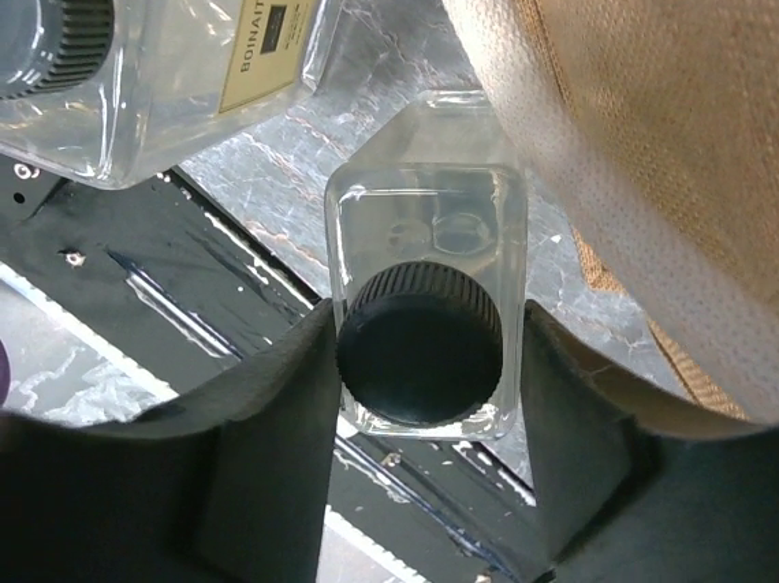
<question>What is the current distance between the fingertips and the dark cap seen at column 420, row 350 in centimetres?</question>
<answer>approx. 3.7 cm</answer>
